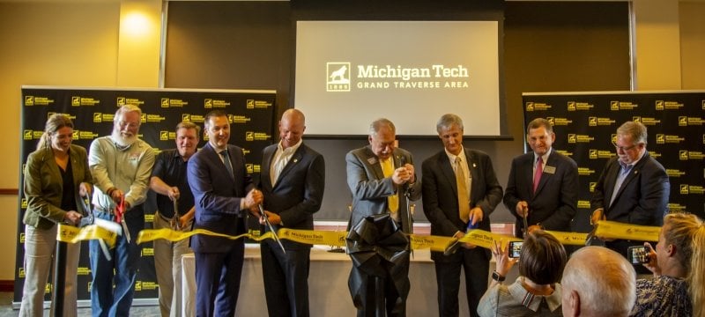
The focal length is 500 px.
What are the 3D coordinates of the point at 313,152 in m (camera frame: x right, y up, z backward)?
(-0.28, 0.04, -3.57)

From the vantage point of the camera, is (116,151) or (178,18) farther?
(178,18)

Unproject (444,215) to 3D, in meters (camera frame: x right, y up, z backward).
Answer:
(0.66, -0.40, -3.56)

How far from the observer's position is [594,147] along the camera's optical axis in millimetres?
5852

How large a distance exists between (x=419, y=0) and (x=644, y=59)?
2828 millimetres

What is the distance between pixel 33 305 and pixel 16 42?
431 cm

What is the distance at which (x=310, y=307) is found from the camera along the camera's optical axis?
3.98 metres

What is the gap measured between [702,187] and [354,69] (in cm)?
422

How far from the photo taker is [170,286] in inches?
157

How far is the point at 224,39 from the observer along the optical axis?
250 inches

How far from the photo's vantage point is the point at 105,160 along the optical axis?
12.4 feet

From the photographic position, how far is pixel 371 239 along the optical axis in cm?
294

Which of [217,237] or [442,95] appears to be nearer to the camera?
[217,237]

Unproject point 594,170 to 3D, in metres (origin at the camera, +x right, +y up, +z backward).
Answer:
(2.81, -0.14, -5.82)

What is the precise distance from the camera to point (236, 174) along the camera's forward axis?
3.60 m

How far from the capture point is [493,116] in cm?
590

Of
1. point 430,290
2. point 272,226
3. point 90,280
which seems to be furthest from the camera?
point 90,280

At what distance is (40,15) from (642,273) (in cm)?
726

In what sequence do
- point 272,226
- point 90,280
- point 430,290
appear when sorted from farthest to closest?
point 90,280
point 430,290
point 272,226

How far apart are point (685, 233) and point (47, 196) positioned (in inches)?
147

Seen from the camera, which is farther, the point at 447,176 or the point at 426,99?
the point at 426,99

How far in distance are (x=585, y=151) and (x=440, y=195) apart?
3084 mm

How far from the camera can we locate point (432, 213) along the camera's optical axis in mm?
3576
